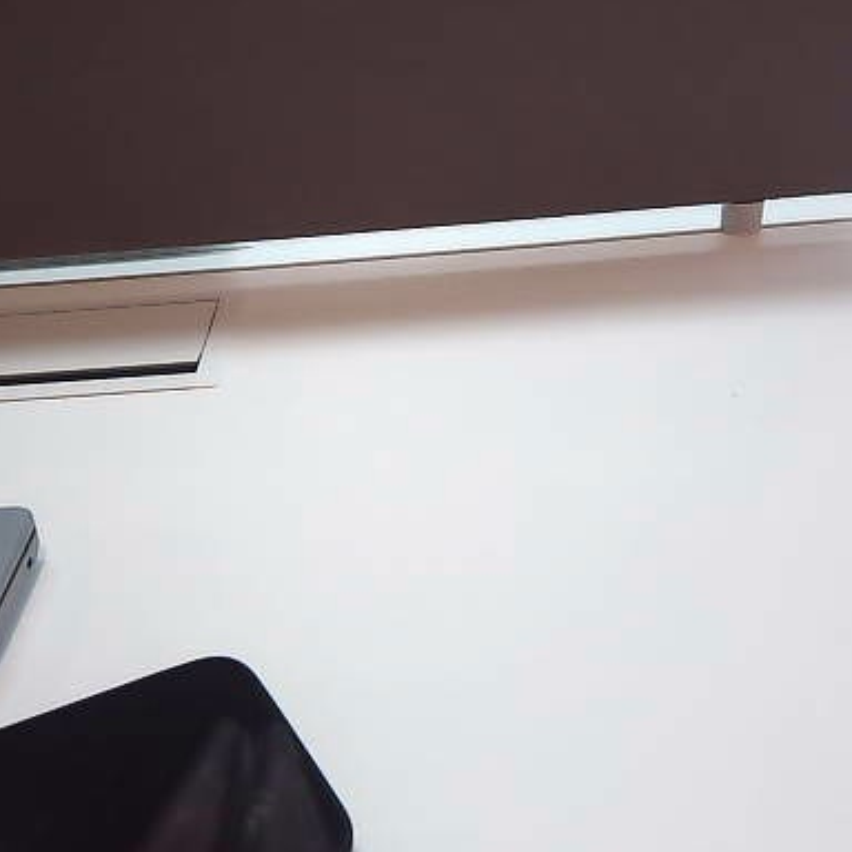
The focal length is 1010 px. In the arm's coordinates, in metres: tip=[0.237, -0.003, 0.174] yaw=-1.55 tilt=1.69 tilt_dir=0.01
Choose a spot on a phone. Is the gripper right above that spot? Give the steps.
Phone: at (25, 804)
Spot straight below the gripper: below the image
Offset right in the image: about -0.087 m
Offset up in the image: about 0.118 m
Image right, in the arm's axes = (cos(yaw), sin(yaw)) = (cos(-1.55), sin(-1.55)) = (0.021, -1.000)
Image up, in the arm's axes = (-sin(yaw), cos(yaw)) = (1.000, 0.021)
Move = offset right * image right + offset up * image up = -0.087 * (0.021, -1.000) + 0.118 * (1.000, 0.021) = (0.116, 0.089) m
Target = tip + move = (0.237, -0.003) + (0.116, 0.089) = (0.353, 0.086) m
Distance to move = sqrt(0.116^2 + 0.089^2) = 0.146 m
Lined up (within 0.02 m)? 0.146 >= 0.02, so no
